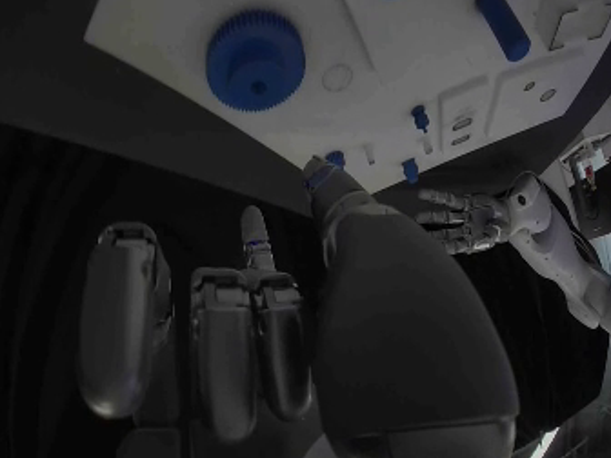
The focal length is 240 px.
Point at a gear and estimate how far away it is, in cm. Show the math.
Pixel: (255, 57)
Opposite edges: (255, 9), (255, 111)
Span in pixels = 111 − 9 = 102 px
Real span ≈ 5.2 cm
Depth = focal length × real span / span in pixels = 240 × 5.2 / 102 = 12.2 cm
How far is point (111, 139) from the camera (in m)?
0.152
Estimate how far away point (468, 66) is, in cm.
16.7
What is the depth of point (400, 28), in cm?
11.8
